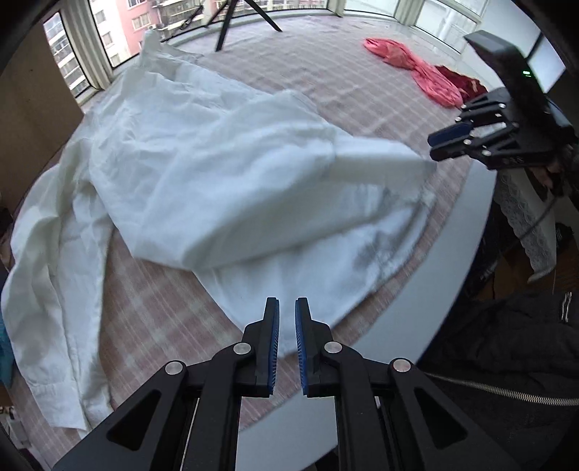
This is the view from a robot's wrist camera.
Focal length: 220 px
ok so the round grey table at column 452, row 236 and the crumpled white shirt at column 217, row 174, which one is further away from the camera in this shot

The round grey table

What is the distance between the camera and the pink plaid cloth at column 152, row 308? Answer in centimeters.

19.9 cm

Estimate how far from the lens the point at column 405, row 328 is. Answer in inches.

8.0 in

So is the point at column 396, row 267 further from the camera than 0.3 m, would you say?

No

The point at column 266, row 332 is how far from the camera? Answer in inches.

3.6 in

